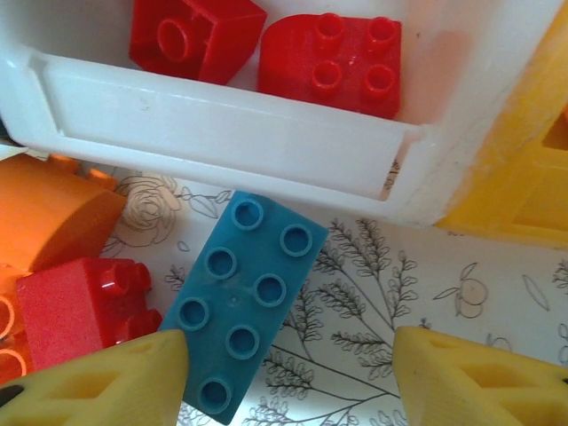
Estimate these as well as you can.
- Splitting the photo into two halves along a vertical line through the gripper, is the red brick near 80,306 found in the right or left part?
- Left.
- To avoid crossing, the arm entering from the image's right edge should take which object, the light blue two-by-four brick near 240,306 or the red brick near 80,306?
- The light blue two-by-four brick.
- Told to pick the object farther right in the photo, which should the robot choose: the light blue two-by-four brick near 240,306 or the curved orange brick near 53,213?
- The light blue two-by-four brick.
